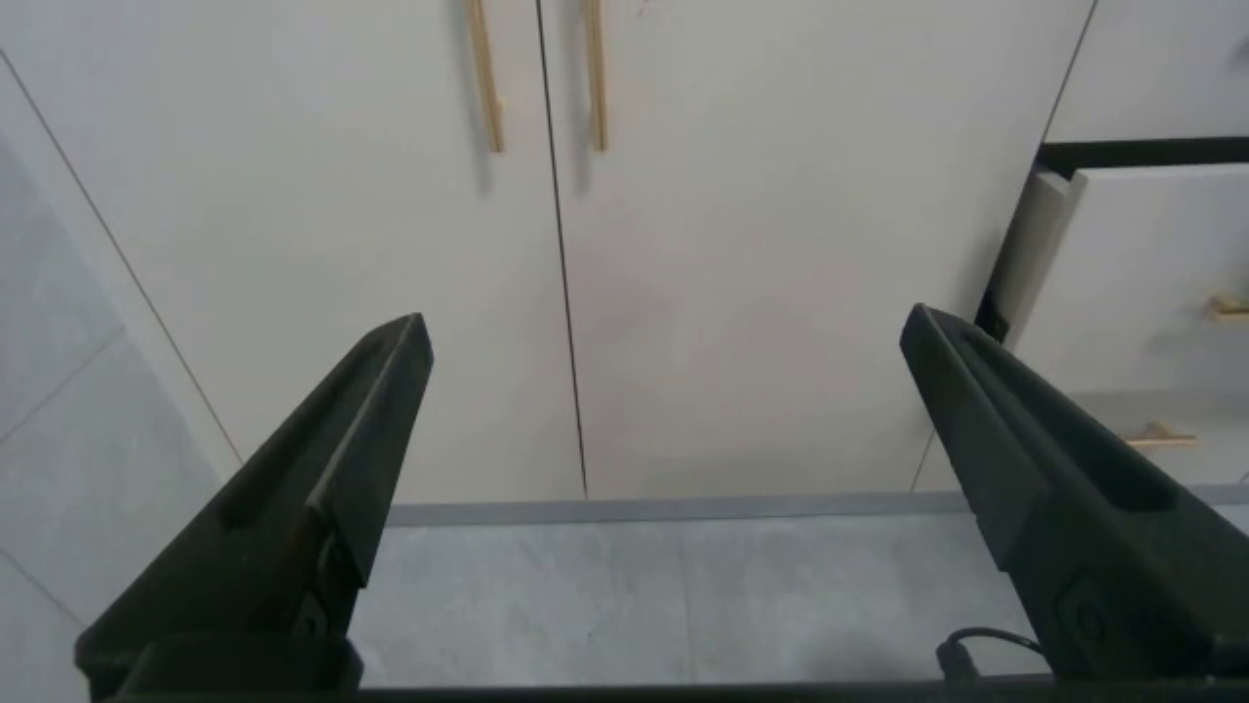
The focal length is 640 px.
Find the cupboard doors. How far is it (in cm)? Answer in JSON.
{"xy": [783, 254], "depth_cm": 59.3}
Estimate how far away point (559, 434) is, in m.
0.73
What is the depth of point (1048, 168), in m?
0.56
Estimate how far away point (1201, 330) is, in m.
0.66
